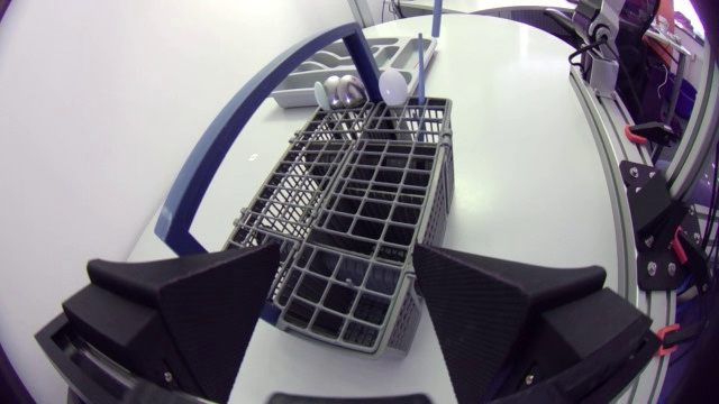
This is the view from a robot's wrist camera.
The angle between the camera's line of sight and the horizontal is 49 deg.
